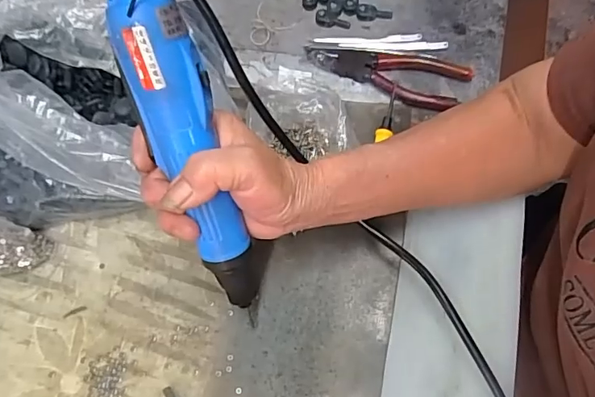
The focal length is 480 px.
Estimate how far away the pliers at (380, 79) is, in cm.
44.9
